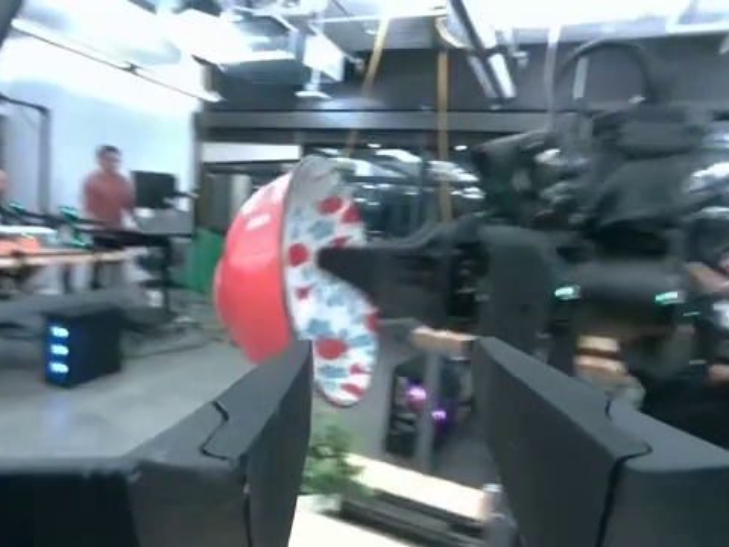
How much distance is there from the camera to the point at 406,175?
4740mm

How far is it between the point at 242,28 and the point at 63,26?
1.45 metres

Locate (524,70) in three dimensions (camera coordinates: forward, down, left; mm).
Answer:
(4293, -1757, -1384)

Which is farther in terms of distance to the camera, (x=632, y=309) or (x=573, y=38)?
(x=573, y=38)

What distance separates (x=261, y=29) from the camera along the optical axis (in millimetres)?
4248

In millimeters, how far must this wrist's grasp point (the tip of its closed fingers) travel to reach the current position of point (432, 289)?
176

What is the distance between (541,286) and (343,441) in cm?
54.9

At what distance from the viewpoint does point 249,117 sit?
5295 mm

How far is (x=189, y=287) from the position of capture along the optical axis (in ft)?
17.51

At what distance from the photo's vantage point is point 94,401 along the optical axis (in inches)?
121.58

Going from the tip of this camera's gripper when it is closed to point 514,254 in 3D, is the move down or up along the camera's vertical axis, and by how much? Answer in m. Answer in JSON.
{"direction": "up", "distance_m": 0.028}

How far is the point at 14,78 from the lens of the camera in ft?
12.82

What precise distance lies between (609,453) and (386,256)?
0.747 feet

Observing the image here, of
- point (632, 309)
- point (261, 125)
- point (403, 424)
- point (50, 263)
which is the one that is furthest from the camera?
point (261, 125)

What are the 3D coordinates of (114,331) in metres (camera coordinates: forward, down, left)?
(3.469, 0.420, 1.796)

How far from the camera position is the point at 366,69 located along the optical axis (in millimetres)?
4833

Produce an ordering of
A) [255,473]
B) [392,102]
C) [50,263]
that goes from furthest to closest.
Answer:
[392,102] > [50,263] > [255,473]

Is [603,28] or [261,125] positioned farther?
[261,125]

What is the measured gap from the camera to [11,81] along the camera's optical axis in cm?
388.9

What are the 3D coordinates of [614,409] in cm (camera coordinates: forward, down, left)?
(7.3, 2.0, -3.7)

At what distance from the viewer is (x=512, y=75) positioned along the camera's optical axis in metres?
4.16

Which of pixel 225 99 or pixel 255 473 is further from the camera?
pixel 225 99

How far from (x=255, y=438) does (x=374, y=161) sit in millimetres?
4922

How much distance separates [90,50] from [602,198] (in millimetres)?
5096

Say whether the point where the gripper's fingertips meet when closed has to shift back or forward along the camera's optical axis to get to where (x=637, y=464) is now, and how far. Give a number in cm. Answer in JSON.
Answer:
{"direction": "back", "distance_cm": 5.2}

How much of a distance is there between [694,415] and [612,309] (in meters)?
2.37

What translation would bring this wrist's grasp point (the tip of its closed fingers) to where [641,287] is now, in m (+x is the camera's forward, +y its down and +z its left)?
(0.169, -0.012, -0.148)
